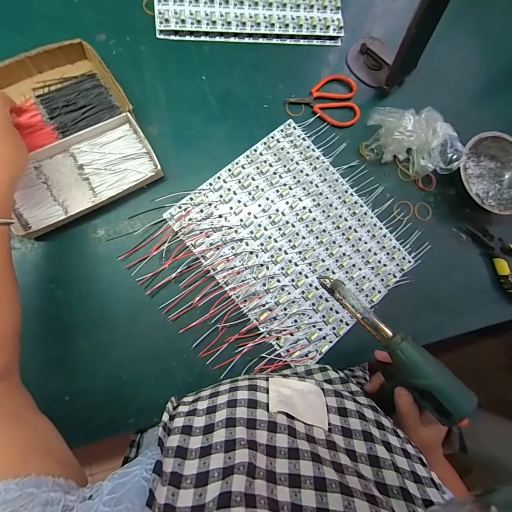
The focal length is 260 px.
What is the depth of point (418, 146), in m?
0.347
